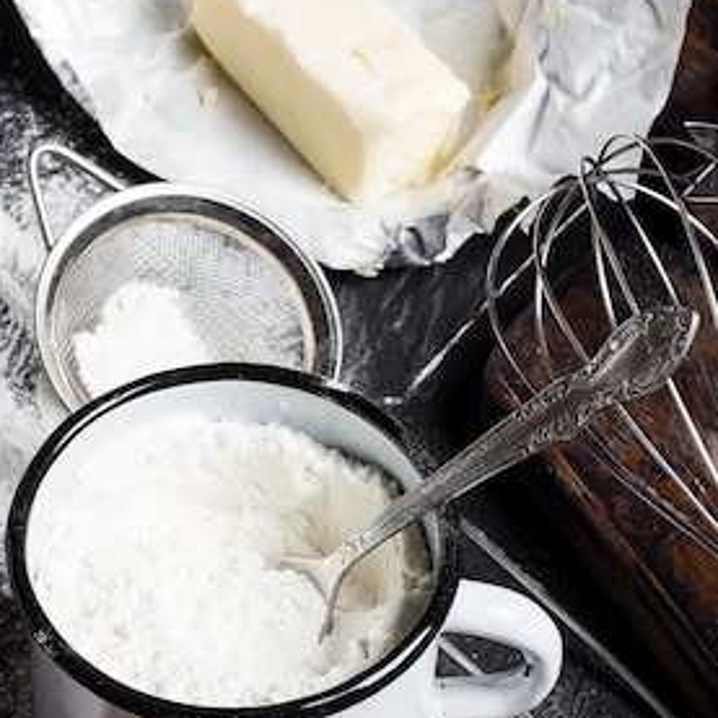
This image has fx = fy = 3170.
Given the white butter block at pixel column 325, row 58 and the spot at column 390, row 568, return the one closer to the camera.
The spot at column 390, row 568 sits closer.
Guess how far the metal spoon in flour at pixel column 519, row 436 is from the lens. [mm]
That's 632 mm.
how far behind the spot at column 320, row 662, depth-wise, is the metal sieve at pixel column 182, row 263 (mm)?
That's about 122 mm.
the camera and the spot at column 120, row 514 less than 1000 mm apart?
yes
